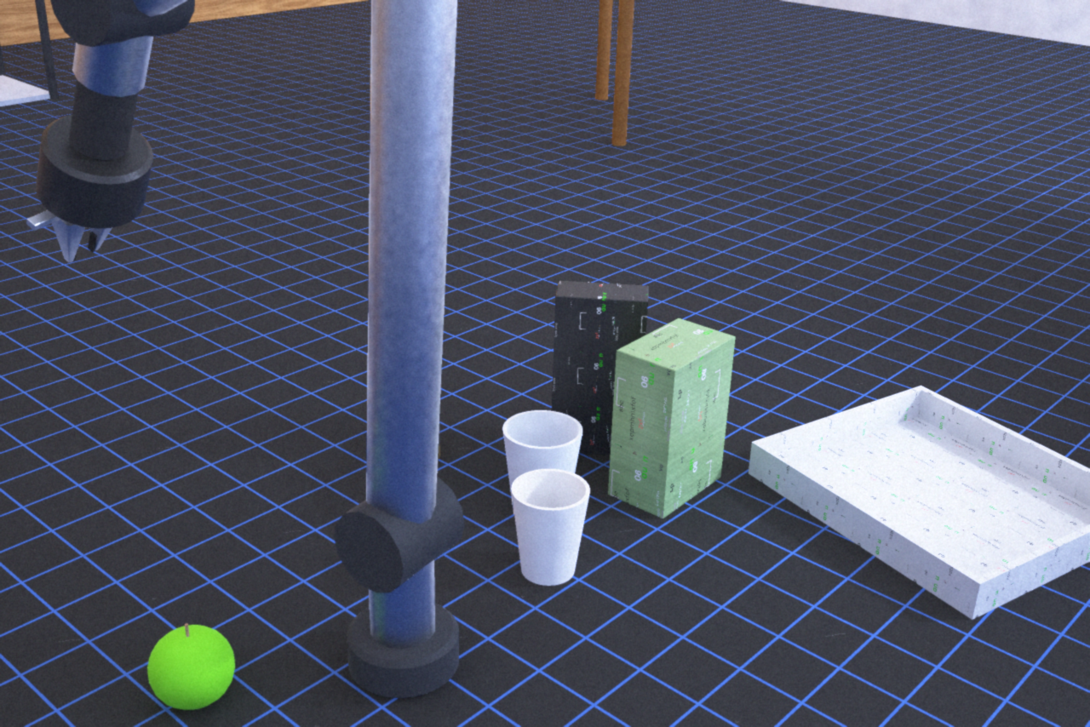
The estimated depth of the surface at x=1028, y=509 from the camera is forty-five inches.
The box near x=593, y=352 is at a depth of forty-six inches.
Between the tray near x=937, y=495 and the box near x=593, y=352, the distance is fourteen inches.
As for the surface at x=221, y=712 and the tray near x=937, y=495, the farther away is the tray near x=937, y=495.
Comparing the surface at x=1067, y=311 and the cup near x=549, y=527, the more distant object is the surface at x=1067, y=311.
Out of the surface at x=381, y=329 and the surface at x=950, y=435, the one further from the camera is the surface at x=950, y=435.
